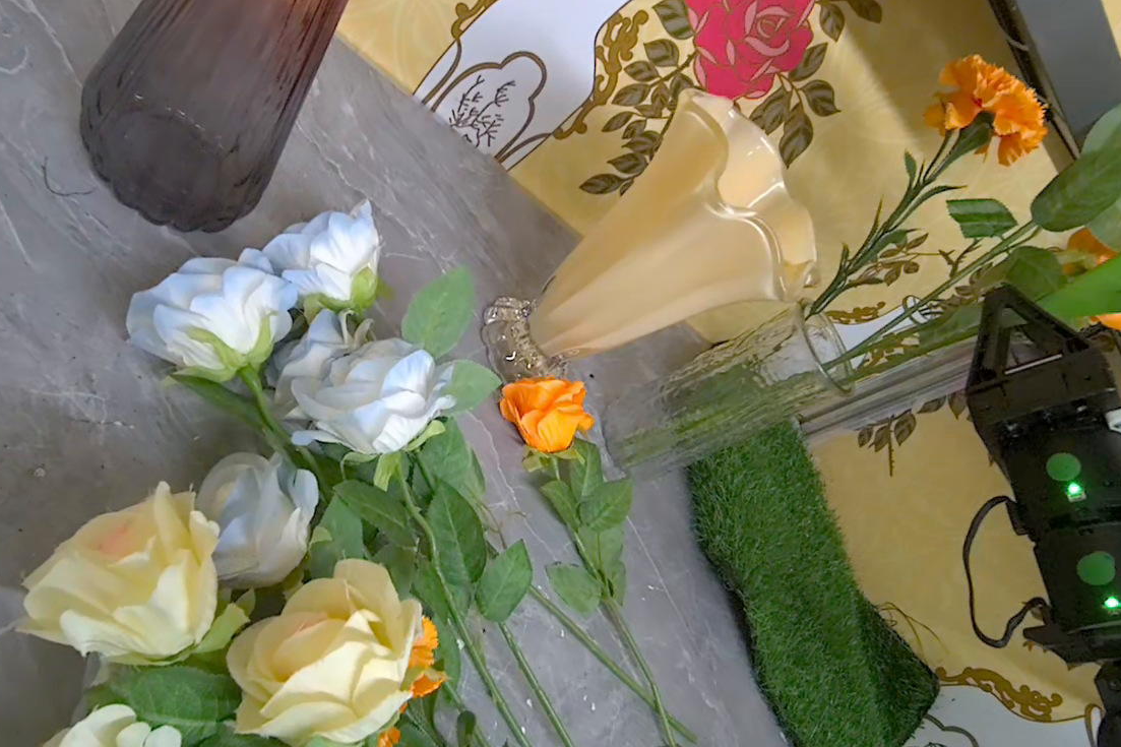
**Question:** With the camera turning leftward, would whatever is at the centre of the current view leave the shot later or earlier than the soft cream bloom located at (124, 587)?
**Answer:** earlier

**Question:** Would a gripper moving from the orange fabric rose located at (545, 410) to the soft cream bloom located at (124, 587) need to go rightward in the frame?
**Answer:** no

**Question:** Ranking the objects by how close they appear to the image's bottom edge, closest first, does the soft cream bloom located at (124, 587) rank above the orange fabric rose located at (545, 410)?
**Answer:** yes

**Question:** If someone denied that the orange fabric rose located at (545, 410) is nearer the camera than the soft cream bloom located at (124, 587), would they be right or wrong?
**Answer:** right

